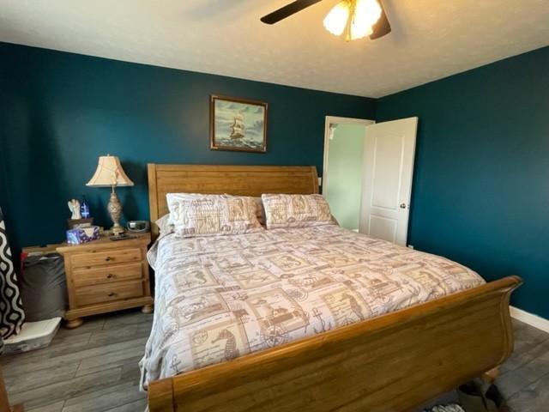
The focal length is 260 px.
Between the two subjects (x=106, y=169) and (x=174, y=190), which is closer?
(x=106, y=169)

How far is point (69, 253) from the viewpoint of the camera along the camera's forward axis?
2.13 m

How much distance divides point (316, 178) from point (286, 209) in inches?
39.1

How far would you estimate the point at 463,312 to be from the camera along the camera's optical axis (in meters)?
1.38

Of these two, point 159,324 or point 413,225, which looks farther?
point 413,225

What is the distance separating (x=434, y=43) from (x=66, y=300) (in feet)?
12.3

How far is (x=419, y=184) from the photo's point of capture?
10.9 ft

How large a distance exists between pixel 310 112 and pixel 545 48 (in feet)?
7.20

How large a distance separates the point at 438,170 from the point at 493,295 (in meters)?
2.02

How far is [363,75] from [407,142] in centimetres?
98

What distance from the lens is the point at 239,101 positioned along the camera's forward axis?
9.95 ft

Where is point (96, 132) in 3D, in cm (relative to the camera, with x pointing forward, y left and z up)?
(256, 174, 72)

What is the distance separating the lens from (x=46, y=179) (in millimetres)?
2438

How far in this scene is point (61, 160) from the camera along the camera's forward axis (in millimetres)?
2465

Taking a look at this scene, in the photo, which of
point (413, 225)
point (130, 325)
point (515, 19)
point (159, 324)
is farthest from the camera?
point (413, 225)

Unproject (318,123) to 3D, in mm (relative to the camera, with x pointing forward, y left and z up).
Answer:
(3529, -596, 1116)

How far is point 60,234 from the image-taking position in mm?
2529

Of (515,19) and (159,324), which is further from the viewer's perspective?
(515,19)

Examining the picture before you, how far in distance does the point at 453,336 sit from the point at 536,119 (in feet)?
7.15

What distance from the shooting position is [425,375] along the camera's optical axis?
1.29 metres

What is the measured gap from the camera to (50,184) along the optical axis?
2.45 metres

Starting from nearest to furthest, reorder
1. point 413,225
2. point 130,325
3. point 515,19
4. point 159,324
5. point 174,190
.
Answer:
point 159,324 < point 515,19 < point 130,325 < point 174,190 < point 413,225

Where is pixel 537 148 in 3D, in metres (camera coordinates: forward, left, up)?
(2.29, -2.30, 0.50)
